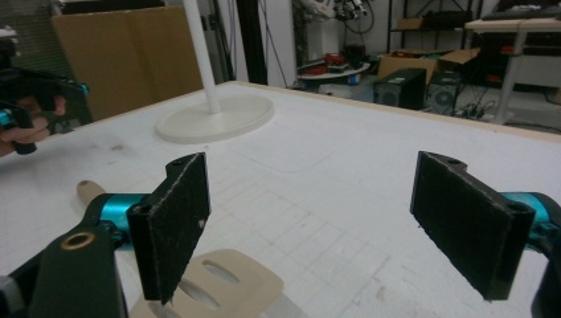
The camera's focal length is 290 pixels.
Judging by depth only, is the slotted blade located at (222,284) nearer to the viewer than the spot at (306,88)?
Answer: Yes.
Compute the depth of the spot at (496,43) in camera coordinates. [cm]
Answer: 226.1 cm.
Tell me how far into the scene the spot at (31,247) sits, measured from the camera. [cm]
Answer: 26.5 cm.
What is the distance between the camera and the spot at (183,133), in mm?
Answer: 448 mm.
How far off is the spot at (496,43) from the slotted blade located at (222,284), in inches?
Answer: 113.6 in.
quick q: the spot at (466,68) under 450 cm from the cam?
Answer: Yes.
